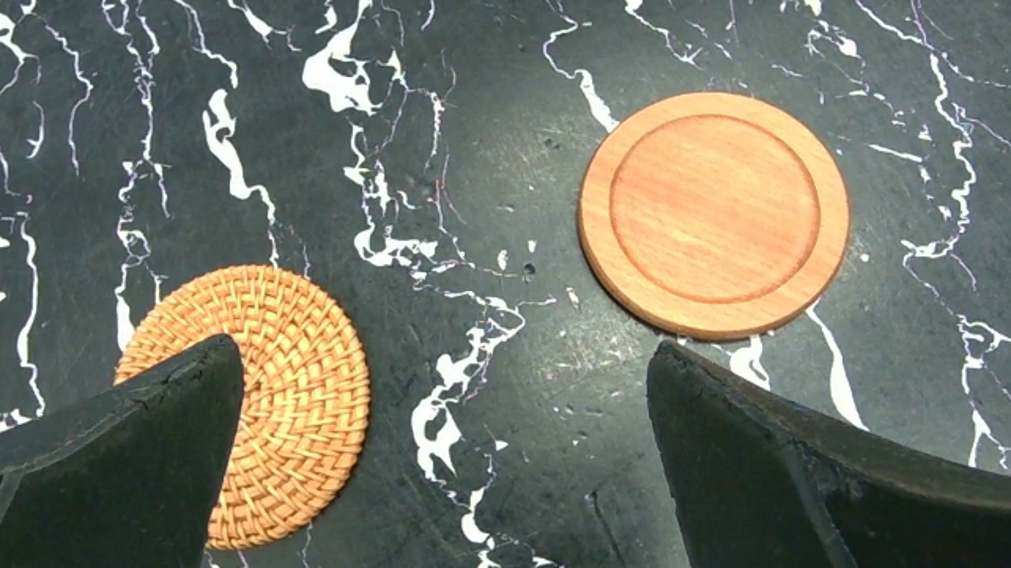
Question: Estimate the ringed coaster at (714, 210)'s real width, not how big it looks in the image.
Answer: 8.8 cm

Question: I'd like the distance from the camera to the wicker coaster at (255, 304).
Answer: 24.8 cm

